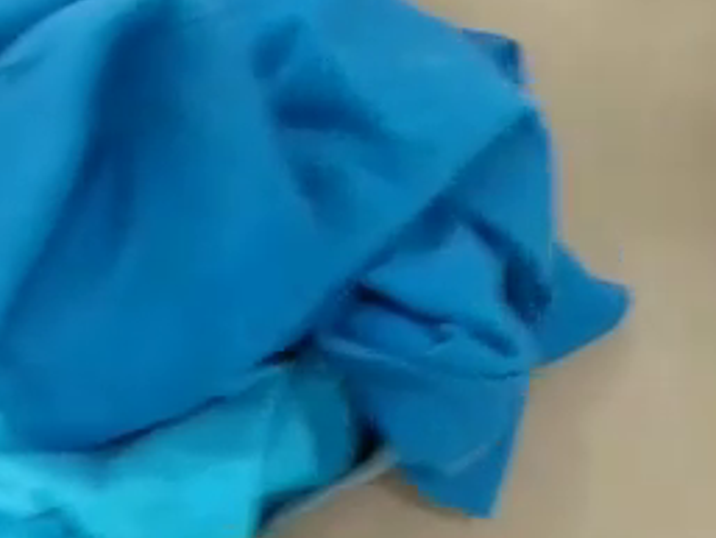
Seen from the camera, the spot at (497, 255) lies at a depth of 339 millimetres.
The spot at (619, 313) and the spot at (533, 185) sit about 116 millimetres from each other.
From the viewpoint of this photo, the spot at (149, 168) is 276 millimetres away.
The spot at (527, 444) is at a depth of 442 millimetres.
The distance between the lens and the spot at (619, 313) is 433 millimetres.
The estimated depth of the spot at (59, 1) from the camera is 297 millimetres.
The depth of the spot at (533, 185) is 342 millimetres.
The estimated depth of the spot at (346, 37) from the camera is 317 millimetres.
